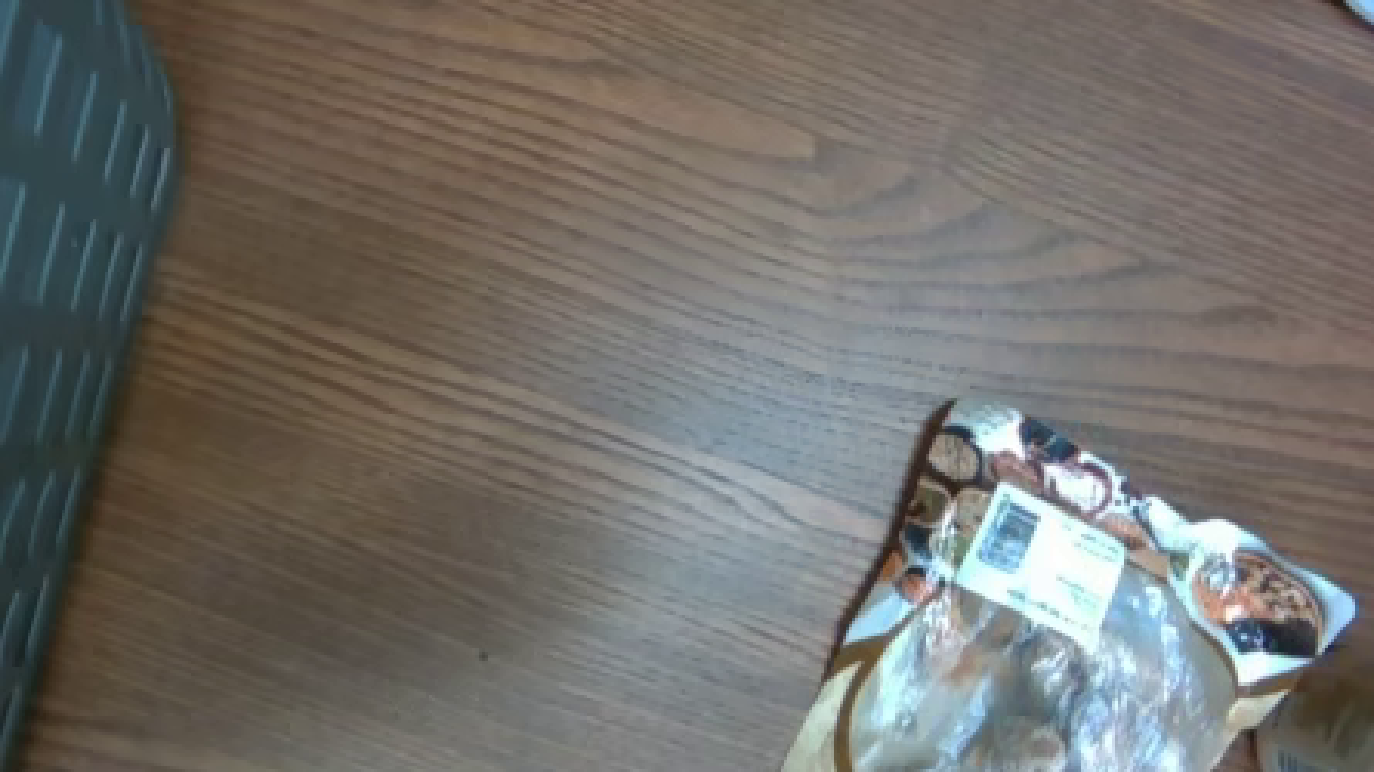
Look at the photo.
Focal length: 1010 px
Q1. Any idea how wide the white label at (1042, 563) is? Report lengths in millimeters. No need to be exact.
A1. The width of the white label at (1042, 563) is 48 mm.

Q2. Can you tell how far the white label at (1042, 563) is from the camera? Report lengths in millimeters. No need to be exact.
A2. The range from the camera to the white label at (1042, 563) is 347 mm.

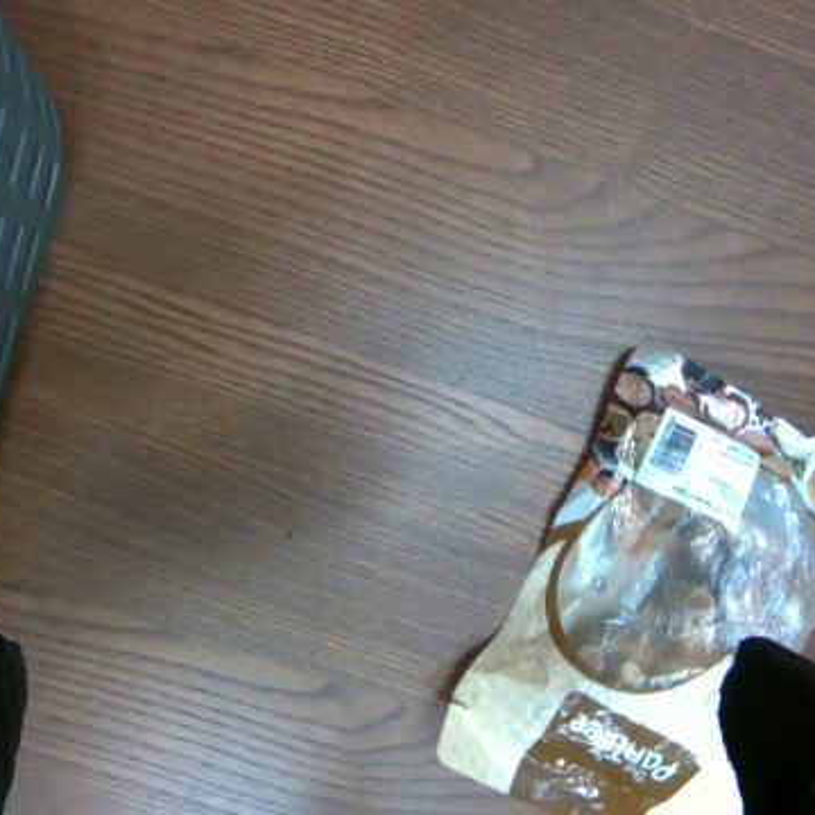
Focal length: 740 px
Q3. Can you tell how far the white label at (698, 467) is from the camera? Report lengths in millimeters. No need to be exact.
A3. The range from the camera to the white label at (698, 467) is 347 mm.

